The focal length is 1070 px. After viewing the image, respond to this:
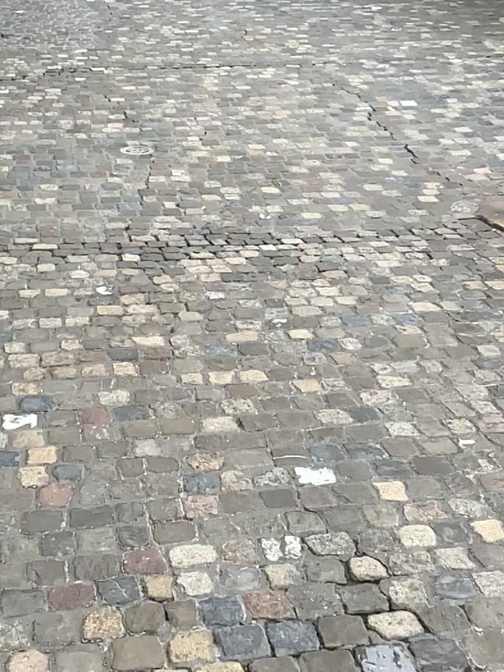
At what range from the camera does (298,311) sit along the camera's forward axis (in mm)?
3831

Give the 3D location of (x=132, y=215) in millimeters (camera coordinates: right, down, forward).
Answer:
(-541, -546, 4814)

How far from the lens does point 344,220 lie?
16.0 ft

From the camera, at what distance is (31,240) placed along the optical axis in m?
4.44

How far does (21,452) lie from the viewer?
2.86 m

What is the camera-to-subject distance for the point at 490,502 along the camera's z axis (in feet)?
8.83

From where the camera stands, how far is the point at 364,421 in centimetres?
308

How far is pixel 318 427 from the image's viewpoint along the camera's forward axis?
120 inches

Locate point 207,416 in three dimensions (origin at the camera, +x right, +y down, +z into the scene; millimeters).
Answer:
(-127, 232, 3082)

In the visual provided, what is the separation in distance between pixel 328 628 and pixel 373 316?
1.74 m

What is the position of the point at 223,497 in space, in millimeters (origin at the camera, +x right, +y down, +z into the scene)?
(-72, 403, 2690)

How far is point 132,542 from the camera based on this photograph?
2.48m

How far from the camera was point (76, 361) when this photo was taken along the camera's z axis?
11.1 ft
